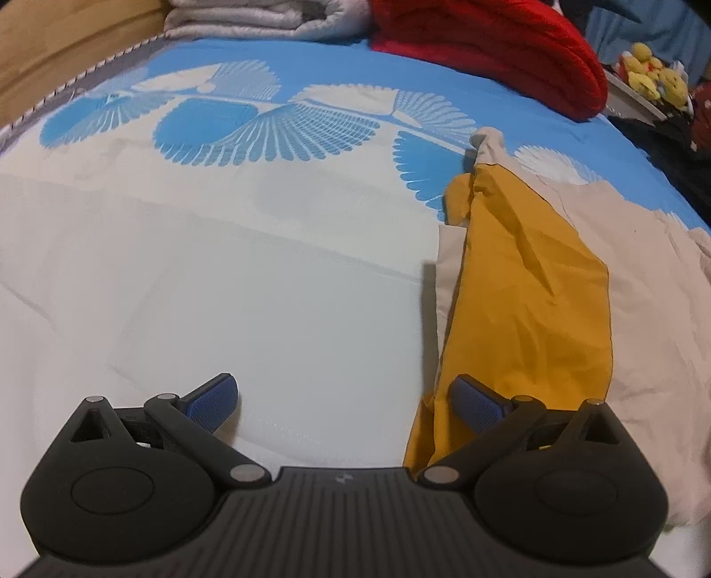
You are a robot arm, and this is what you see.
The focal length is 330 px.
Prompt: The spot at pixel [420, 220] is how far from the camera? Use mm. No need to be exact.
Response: 263

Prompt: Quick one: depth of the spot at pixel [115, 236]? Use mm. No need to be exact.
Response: 218

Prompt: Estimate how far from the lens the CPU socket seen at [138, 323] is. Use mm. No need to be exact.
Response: No CPU socket visible

